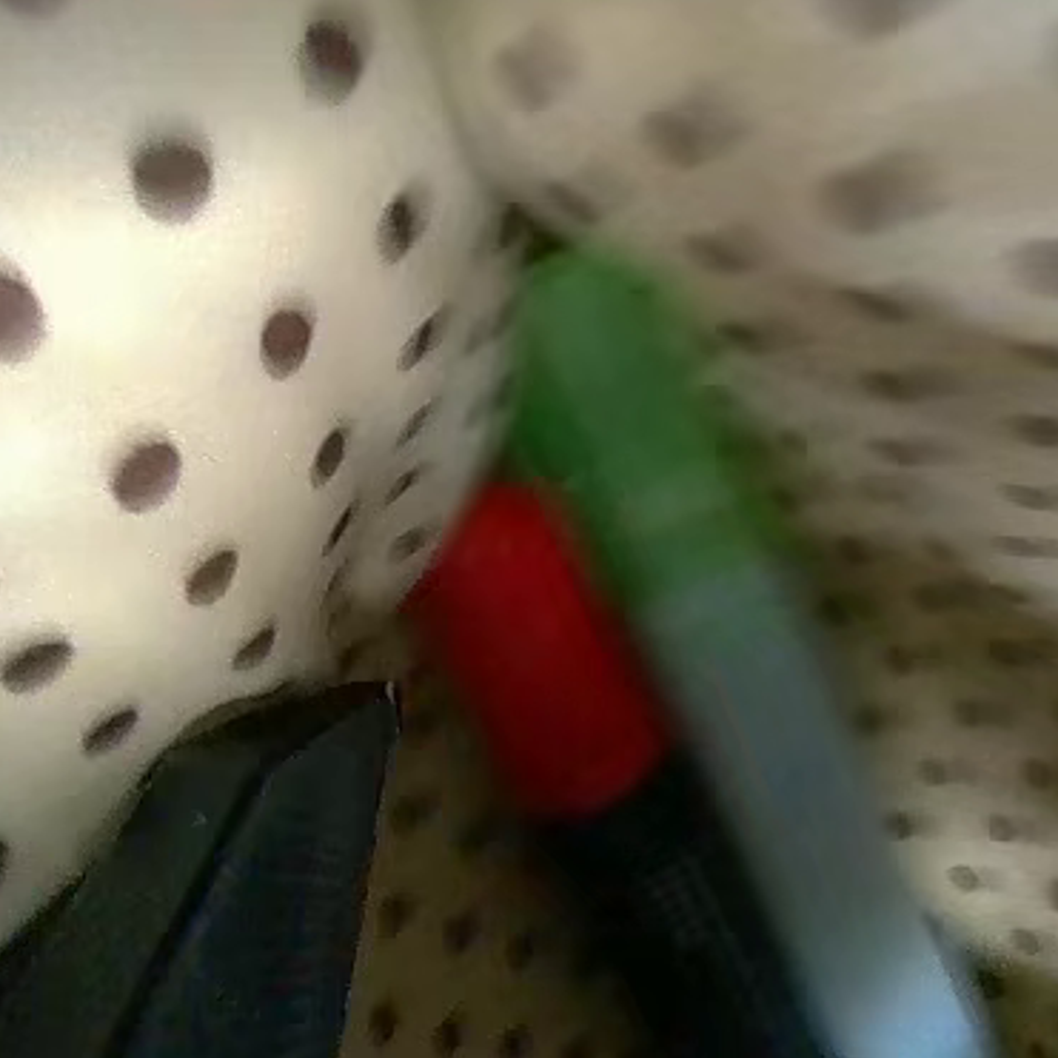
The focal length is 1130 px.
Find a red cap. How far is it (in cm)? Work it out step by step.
Location: (529, 640)
Edge pixels: (459, 526), (617, 797)
Span in the image = sqrt((617 - 459)^2 + (797 - 526)^2) = 314 px
Actual span: about 3.3 cm
Depth = focal length * actual span / span in the image = 1130 * 3.3 / 314 = 11.9 cm
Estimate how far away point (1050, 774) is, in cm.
11.5
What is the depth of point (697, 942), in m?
0.12
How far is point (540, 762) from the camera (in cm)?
11.8
